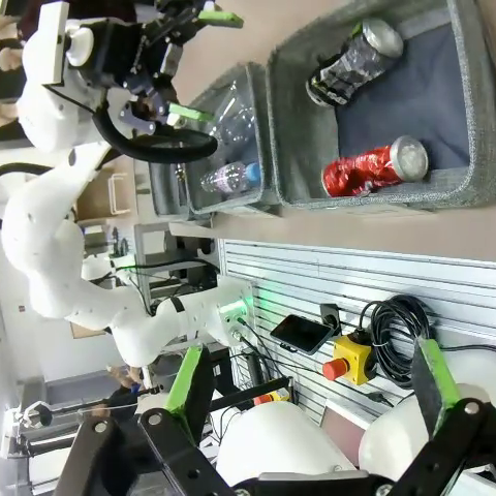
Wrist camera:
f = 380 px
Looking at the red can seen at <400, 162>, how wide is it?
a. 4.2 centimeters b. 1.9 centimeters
a
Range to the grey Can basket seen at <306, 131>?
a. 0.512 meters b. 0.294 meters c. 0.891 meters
a
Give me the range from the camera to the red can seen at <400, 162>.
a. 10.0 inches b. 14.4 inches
b
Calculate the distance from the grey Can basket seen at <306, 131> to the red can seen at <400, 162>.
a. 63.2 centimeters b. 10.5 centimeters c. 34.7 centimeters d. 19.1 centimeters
d
